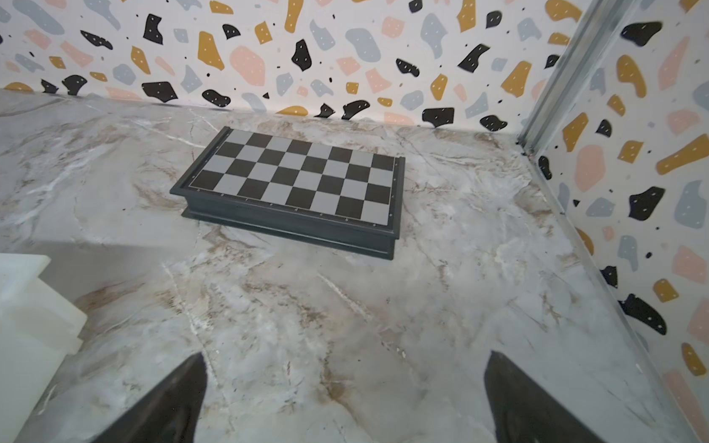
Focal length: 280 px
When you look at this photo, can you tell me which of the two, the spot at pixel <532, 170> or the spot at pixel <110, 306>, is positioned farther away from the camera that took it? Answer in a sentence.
The spot at pixel <532, 170> is the farther one.

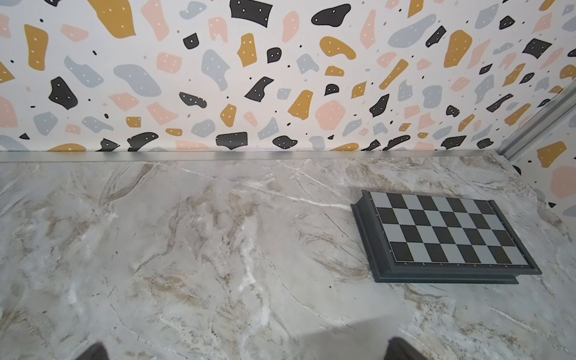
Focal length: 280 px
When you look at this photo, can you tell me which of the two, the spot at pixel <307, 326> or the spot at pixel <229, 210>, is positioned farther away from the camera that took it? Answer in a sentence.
The spot at pixel <229, 210> is the farther one.

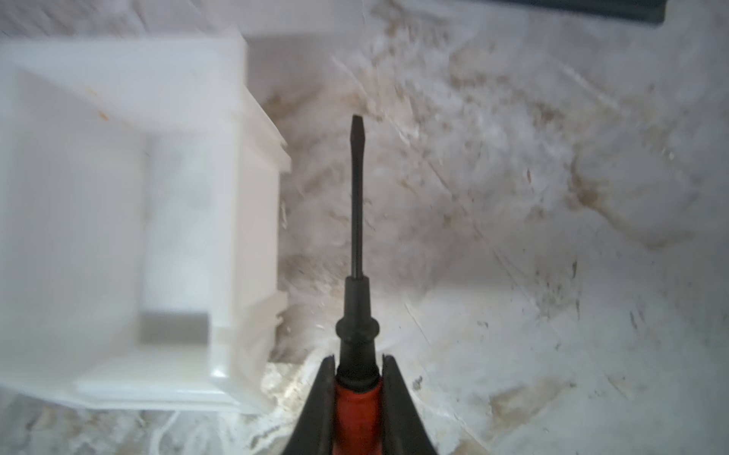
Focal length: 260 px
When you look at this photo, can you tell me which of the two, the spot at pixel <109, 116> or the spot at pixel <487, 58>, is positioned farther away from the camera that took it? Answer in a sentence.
The spot at pixel <487, 58> is the farther one.

